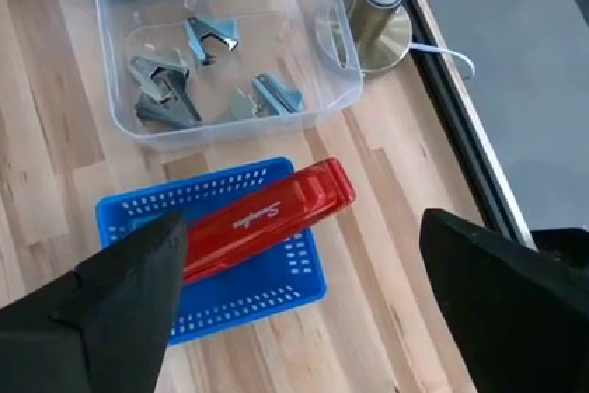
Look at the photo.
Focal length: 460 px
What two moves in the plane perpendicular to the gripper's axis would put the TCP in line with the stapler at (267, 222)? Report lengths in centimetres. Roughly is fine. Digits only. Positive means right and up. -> -1, -10
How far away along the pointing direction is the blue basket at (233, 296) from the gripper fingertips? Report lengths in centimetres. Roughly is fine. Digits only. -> 22
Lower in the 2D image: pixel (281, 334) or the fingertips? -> Pixel (281, 334).
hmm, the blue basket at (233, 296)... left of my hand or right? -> left
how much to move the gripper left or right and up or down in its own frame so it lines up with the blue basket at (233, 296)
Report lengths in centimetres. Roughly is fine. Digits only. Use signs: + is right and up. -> -4, -19
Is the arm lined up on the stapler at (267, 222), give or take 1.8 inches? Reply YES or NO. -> NO.
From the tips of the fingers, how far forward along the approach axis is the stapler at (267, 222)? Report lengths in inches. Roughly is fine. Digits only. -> 7
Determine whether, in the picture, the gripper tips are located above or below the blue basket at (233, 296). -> Above.
